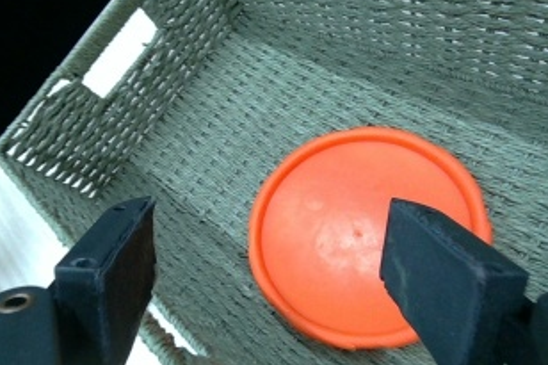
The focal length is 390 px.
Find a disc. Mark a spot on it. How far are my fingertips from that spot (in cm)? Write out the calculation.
Where the fingertips would meet: pixel (261, 216), depth ≈ 11.2 cm
Disc: pixel (351, 239), depth ≈ 25.5 cm
Forward = object depth − fingertip depth = 25.5 − 11.2 = 14.3 cm
Right of the fingertips ≈ 7.1 cm
Down from the fingertips ≈ 2.3 cm
Total distance = √(forward² + right² + down²) = √(14.3² + 7.1² + 2.3²) = 16.1 cm
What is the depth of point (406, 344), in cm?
21.1
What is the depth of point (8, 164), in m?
0.284
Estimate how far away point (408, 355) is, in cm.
22.8
